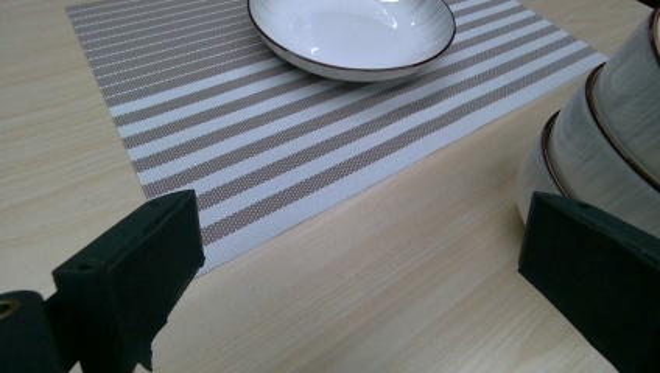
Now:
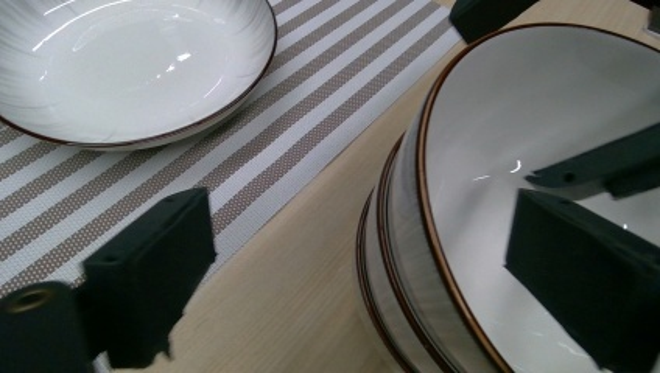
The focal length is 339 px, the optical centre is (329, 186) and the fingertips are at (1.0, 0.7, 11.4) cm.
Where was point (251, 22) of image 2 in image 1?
[428, 19]
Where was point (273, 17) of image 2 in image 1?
[452, 17]
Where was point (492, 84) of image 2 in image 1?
out of view
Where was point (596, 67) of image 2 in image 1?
out of view
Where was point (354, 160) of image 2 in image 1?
[501, 130]
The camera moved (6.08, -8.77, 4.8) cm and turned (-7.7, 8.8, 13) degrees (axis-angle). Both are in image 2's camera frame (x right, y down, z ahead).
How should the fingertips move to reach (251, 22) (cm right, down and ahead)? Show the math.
Match in image 1: (428, 19)
Lens distortion: small
Corrected for the turn = (428, 19) rotated by (7.7, -8.8, -13) degrees = (333, -50)
Disparity in x = 333 - 251 = 82 px
Pixels from centre = 333 - 329 = 4 px
Depth = (focal length * move right - pixels from centre * move ahead) / disparity = (339 * 6.08 - 4 * 4.8) / 82 = (2061.12 - 19.2) / 82 = 2041.92 / 82 = 24.9 cm
Right of the camera ≈ -5.8 cm
Down from the camera ≈ -12.2 cm
Offset = (right, down, depth) - fingertips = (-5.8, -12.2, 24.9) - (1.0, 0.7, 11.4) = (-6.8, -12.9, 13.5) cm
Between the fingers? no
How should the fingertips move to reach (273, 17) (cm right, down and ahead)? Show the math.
Match in image 1: (452, 17)
Lens distortion: small
Corrected for the turn = (452, 17) rotated by (7.7, -8.8, -13) degrees = (356, -56)
Disparity in x = 356 - 273 = 83 px
Pixels from centre = 356 - 329 = 27 px
Depth = (focal length * move right - pixels from centre * move ahead) / disparity = (339 * 6.08 - 27 * 4.8) / 83 = (2061.12 - 129.6) / 83 = 1931.52 / 83 = 23.3 cm
Right of the camera = (x - centre x) * depth / focal length = (273 - 329) * 23.3 / 339 = -3.8 cm
Down from the camera = (y - centre y) * depth / focal length = (17 - 186) * 23.3 / 339 = -11.6 cm
Offset = (right, down, depth) - fingertips = (-3.8, -11.6, 23.3) - (1.0, 0.7, 11.4) = (-4.8, -12.3, 11.9) cm
Between the fingers? no
